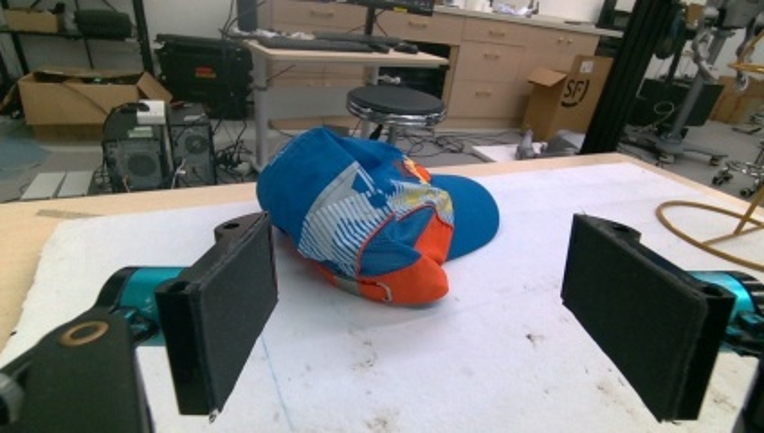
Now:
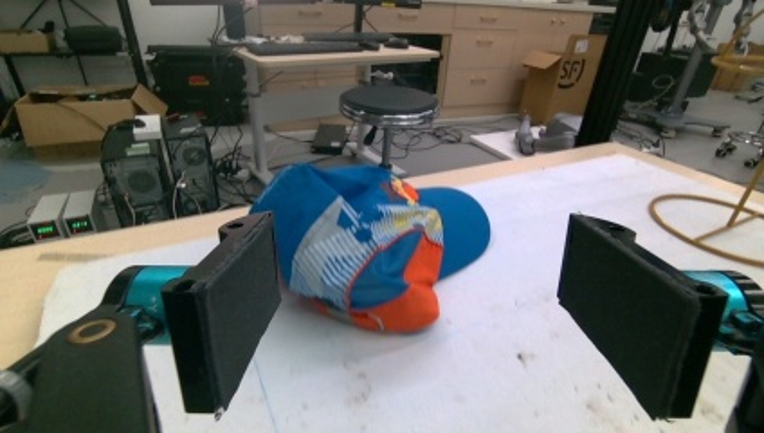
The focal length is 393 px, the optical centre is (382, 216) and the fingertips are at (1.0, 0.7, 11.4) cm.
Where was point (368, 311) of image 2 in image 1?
[377, 279]
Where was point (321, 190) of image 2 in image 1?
[337, 153]
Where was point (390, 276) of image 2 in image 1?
[402, 243]
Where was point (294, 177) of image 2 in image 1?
[310, 140]
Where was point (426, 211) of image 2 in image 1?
[437, 192]
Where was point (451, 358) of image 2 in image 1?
[459, 333]
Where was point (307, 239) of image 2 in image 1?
[320, 199]
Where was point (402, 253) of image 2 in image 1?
[414, 226]
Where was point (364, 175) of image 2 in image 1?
[378, 151]
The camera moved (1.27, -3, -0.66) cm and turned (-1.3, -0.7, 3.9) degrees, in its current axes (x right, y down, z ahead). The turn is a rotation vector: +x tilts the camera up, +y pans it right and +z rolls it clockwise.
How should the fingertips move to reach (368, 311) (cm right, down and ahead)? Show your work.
Match in image 1: (377, 279)
Lens distortion: small
With the camera's turn undone = (377, 279) rotated by (1.3, 0.7, -3.9) degrees = (386, 270)
Disparity in y = 270 - 311 = -41 px
Pixels from centre = 270 - 216 = 54 px
Depth = (focal length · move down - pixels from centre · move ahead) / disparity = (393 · (-3) - 54 · (-0.66)) / (-41) = (-1179 - (-35.64)) / (-41) = -1143.36 / (-41) = 27.9 cm
Right of the camera = (x - centre x) · depth / focal length = (368 - 382) · 27.9 / 393 = -1.0 cm
Down from the camera = (y - centre y) · depth / focal length = (311 - 216) · 27.9 / 393 = 6.7 cm
From the fingertips = (right, down, depth) - fingertips = (-1.0, 6.7, 27.9) - (1.0, 0.7, 11.4) = (-2.0, 6.0, 16.5) cm
Would closing now pinch that exact spot? no
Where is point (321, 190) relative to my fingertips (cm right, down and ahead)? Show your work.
Match in image 1: (337, 153)
Lens distortion: small
With the camera's turn undone = (337, 153) rotated by (1.3, 0.7, -3.9) degrees = (337, 147)
Disparity in y = 147 - 190 = -43 px
Pixels from centre = 147 - 216 = -69 px
Depth = (focal length · move down - pixels from centre · move ahead) / disparity = (393 · (-3) - (-69) · (-0.66)) / (-43) = (-1179 - 45.54) / (-43) = -1224.54 / (-43) = 28.5 cm
Right of the camera = (x - centre x) · depth / focal length = (321 - 382) · 28.5 / 393 = -4.4 cm
Down from the camera = (y - centre y) · depth / focal length = (190 - 216) · 28.5 / 393 = -1.9 cm
From the fingertips = (right, down, depth) - fingertips = (-4.4, -1.9, 28.5) - (1.0, 0.7, 11.4) = (-5.4, -2.6, 17.1) cm
Would closing now pinch that exact spot? no
